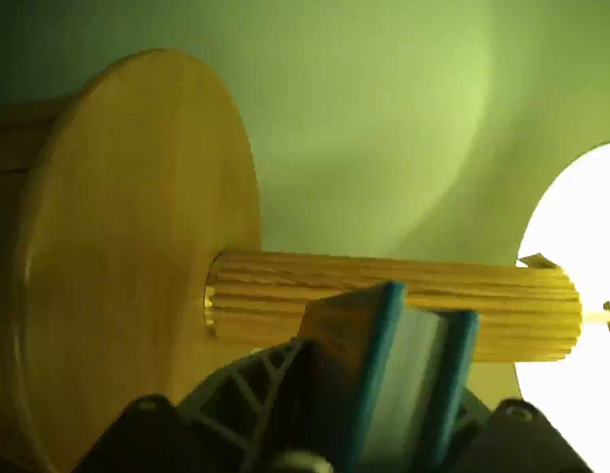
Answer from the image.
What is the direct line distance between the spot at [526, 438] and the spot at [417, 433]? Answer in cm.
2.6
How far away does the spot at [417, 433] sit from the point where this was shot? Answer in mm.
74
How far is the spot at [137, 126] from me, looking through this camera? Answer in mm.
242
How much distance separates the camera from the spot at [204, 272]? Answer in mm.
370
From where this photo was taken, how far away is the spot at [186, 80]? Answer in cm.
30.8
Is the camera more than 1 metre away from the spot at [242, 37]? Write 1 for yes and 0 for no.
0
